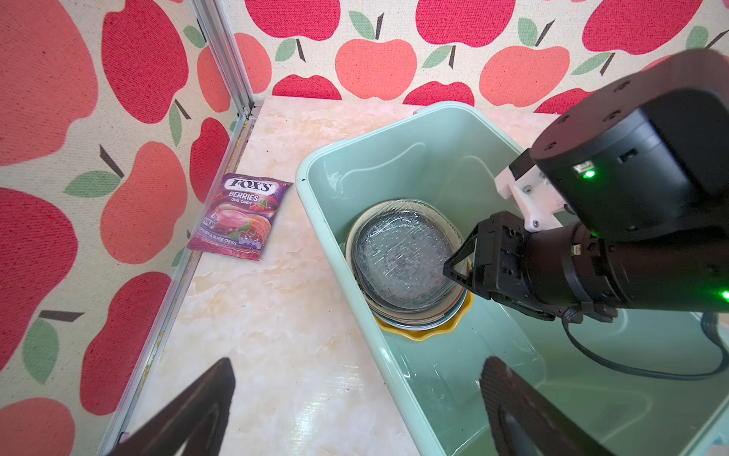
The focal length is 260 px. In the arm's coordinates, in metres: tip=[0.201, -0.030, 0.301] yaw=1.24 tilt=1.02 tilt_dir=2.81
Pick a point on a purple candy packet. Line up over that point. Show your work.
Purple candy packet: at (240, 217)
Spot straight below the gripper: (357, 386)
Gap right in the picture ≈ -0.198 m
Gap up in the picture ≈ 0.233 m
Picture right, in the arm's axes = (cos(yaw), sin(yaw)) = (cos(1.24), sin(1.24)) = (0.325, 0.946)
Picture up, in the arm's axes = (-sin(yaw), cos(yaw)) = (-0.946, 0.325)
Move = gap right · picture right + gap up · picture up = -0.198 · (0.325, 0.946) + 0.233 · (-0.946, 0.325) = (-0.285, -0.112) m
Target = tip + move = (0.201, -0.030) + (-0.285, -0.112) = (-0.084, -0.142) m
Length of the move = √((-0.285)² + (-0.112)²) = 0.306 m
Lined up to begin with (within 0.02 m)? 0.306 ≥ 0.02, so no
